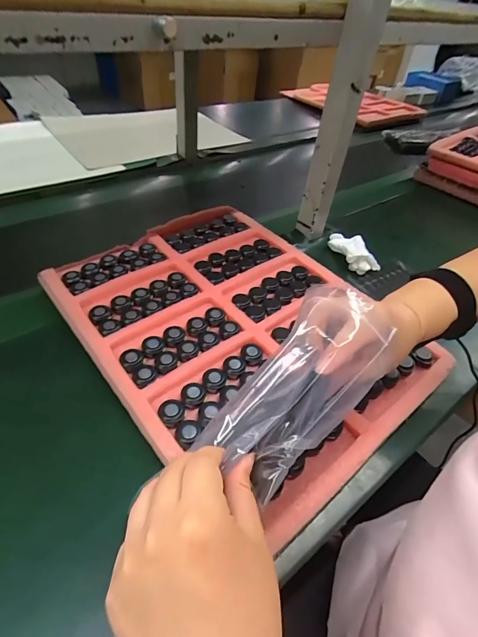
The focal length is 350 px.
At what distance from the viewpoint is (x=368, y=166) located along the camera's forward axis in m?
1.046

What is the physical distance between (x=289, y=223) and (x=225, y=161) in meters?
0.323

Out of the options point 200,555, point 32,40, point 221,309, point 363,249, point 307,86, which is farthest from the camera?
point 307,86

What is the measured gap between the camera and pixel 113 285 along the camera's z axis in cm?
51.5

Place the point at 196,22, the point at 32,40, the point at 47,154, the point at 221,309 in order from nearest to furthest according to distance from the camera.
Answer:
the point at 32,40 → the point at 196,22 → the point at 221,309 → the point at 47,154

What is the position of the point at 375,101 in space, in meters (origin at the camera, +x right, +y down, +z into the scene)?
(0.523, -0.832, 1.329)

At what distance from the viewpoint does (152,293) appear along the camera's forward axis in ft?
1.676

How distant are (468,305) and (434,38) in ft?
1.745

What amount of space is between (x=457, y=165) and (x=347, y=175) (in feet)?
0.945

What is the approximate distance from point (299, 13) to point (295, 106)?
1.189m

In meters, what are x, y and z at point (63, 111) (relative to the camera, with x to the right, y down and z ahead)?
(-1.194, -1.413, 2.362)

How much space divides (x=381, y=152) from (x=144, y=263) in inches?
36.52

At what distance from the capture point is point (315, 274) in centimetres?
57.8

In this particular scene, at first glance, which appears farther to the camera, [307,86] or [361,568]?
[307,86]

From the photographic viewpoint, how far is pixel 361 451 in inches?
14.22

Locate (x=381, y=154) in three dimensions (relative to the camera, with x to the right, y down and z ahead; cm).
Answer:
(45.1, -52.0, 109.6)

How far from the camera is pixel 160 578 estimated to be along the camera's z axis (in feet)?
0.520

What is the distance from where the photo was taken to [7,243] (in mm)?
661

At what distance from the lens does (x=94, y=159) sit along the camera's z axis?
99.9 centimetres

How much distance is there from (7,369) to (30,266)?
348mm

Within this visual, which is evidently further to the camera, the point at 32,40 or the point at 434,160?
the point at 434,160

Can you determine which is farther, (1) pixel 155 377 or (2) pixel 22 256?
(2) pixel 22 256

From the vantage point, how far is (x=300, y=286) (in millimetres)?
556
